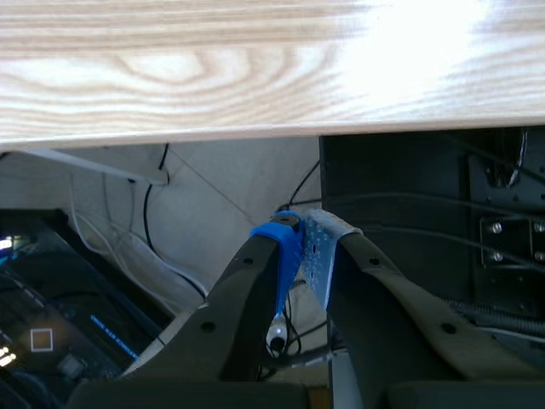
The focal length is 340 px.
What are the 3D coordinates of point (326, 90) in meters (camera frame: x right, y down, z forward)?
(0.022, -0.052, 0.143)

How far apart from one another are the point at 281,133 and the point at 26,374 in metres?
0.76

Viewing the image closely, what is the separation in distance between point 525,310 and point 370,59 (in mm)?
375

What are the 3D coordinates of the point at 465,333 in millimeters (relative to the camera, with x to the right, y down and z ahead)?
(36, 23, 63)

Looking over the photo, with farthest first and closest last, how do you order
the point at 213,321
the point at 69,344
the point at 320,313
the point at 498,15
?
the point at 320,313 → the point at 69,344 → the point at 498,15 → the point at 213,321

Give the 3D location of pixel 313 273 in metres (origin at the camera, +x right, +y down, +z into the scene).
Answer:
(0.013, 0.022, 0.117)

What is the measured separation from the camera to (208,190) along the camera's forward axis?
0.88 m

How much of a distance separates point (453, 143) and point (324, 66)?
29.0cm

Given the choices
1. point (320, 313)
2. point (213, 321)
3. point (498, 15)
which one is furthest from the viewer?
point (320, 313)

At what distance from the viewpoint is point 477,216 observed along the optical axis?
367 millimetres

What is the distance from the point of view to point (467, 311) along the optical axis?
0.34 m

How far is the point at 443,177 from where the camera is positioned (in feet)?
1.22

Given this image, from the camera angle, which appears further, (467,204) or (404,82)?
(467,204)

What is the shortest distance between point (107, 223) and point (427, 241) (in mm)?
795

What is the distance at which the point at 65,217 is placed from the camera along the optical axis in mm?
854

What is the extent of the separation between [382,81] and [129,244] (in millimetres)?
868

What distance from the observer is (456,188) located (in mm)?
371

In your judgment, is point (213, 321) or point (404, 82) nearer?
point (213, 321)

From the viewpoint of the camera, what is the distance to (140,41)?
0.468ft

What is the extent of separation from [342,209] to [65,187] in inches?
31.95

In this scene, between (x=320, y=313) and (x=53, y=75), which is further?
(x=320, y=313)

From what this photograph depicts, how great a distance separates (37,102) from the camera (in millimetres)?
143

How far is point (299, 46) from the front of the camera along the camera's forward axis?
0.14 metres
